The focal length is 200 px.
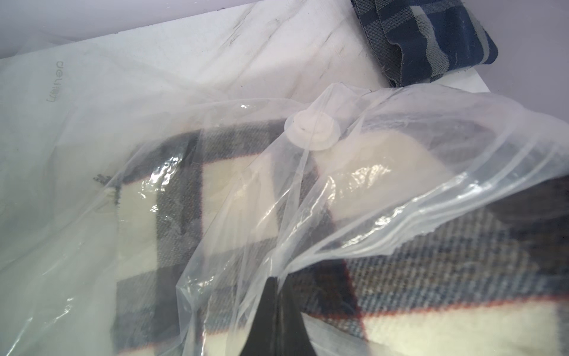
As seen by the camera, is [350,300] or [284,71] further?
[284,71]

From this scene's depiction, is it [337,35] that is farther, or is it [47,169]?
[337,35]

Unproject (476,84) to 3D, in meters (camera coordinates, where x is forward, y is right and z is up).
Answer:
(0.442, 0.435, 0.190)

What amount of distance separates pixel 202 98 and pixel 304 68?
0.622ft

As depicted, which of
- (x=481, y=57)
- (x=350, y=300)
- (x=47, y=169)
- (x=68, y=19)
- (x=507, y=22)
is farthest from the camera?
(x=507, y=22)

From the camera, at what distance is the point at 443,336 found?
0.085 metres

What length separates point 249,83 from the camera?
33.9 cm

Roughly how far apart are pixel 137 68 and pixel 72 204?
0.204 m

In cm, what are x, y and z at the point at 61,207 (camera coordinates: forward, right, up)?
(25.1, -27.8, -3.8)

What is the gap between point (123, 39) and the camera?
1.042ft

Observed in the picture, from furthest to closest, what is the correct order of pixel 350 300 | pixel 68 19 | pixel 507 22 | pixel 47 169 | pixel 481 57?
pixel 507 22 > pixel 481 57 > pixel 68 19 > pixel 47 169 > pixel 350 300

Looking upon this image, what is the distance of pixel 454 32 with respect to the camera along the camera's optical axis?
0.382 metres

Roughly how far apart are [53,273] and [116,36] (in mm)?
326

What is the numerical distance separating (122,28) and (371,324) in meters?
0.491

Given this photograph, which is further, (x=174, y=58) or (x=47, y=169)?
(x=174, y=58)

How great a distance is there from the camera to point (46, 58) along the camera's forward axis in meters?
0.291

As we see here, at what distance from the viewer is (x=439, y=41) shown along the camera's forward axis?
373 millimetres

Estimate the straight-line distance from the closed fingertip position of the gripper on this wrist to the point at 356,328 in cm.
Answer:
4.9

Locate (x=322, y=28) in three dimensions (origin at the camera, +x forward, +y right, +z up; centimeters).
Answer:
(39.7, 8.2, 27.4)

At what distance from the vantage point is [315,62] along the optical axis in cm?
37.5

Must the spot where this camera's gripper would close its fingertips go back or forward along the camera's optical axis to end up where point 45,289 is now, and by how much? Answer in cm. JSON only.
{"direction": "forward", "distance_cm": 13.3}

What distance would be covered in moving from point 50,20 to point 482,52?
75.4 centimetres

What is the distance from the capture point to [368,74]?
394mm

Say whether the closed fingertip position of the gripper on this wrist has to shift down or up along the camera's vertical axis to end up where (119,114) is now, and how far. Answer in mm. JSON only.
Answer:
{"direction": "up", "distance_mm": 133}

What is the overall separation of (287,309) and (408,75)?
42.6 centimetres

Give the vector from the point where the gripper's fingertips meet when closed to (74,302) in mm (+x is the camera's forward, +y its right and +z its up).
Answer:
(134, -239, -87)

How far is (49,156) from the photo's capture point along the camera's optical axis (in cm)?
26.2
